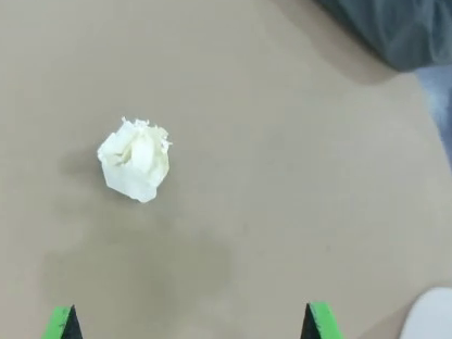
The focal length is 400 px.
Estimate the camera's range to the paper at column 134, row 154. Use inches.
12 inches
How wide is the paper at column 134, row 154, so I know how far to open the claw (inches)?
2 inches
